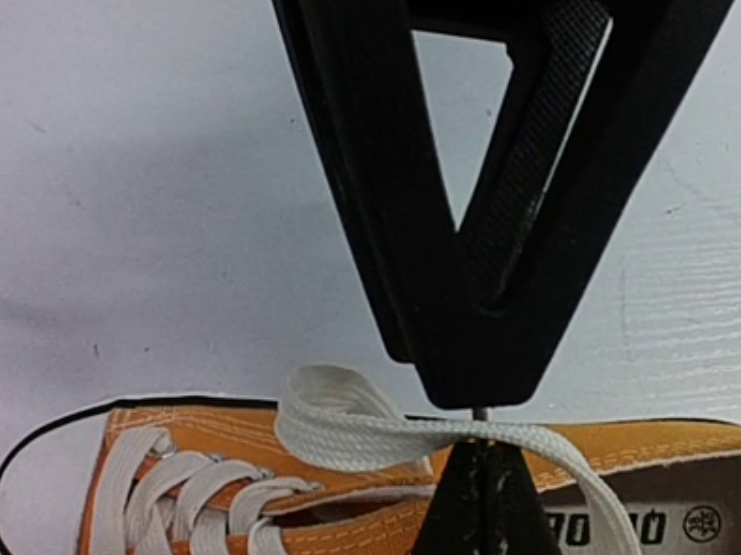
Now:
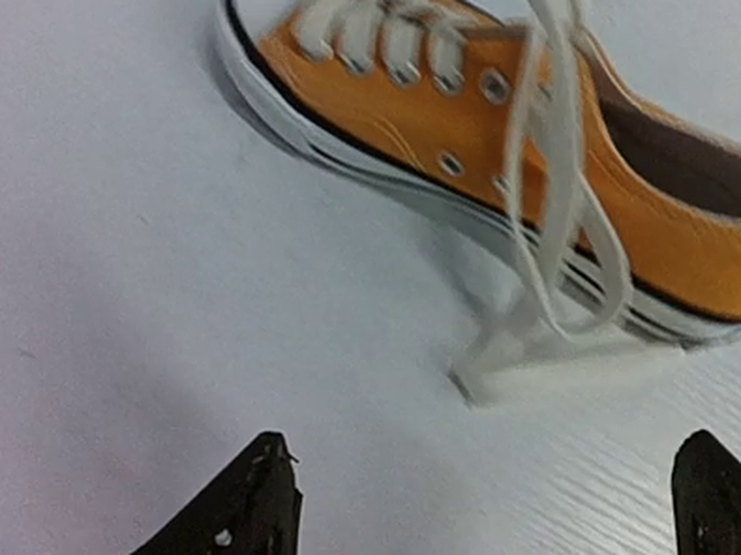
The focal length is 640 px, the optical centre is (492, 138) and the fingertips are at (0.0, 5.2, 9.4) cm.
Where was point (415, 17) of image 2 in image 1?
[209, 504]
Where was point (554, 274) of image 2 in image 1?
out of view
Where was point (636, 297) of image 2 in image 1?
out of view
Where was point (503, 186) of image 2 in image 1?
out of view
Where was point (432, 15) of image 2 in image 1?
[221, 494]
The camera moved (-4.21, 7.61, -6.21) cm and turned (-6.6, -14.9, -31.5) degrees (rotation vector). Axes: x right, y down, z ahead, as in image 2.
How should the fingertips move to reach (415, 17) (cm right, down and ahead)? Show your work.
In image 1: (209, 504)
Lens distortion: too large to triangulate
Depth by eye: about 21.8 cm
Right of the camera = (x - centre x) * depth / focal length = (415 - 492) * 21.8 / 640 = -2.6 cm
Down from the camera = (y - centre y) * depth / focal length = (17 - 138) * 21.8 / 640 = -4.1 cm
From the fingertips = (right, down, depth) - fingertips = (-2.6, -4.1, 21.8) - (0.0, 5.2, 9.4) = (-2.6, -9.3, 12.4) cm
Between the fingers? no
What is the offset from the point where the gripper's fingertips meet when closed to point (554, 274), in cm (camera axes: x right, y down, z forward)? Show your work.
In image 1: out of view, so can't triangulate
Depth by eye: about 18.5 cm
Right of the camera = (x - centre x) * depth / focal length = (554 - 492) * 18.5 / 640 = 1.8 cm
Down from the camera = (y - centre y) * depth / focal length = (274 - 138) * 18.5 / 640 = 3.9 cm
From the fingertips = (right, down, depth) - fingertips = (1.8, 3.9, 18.5) - (0.0, 5.2, 9.4) = (1.8, -1.3, 9.1) cm
Between the fingers? no
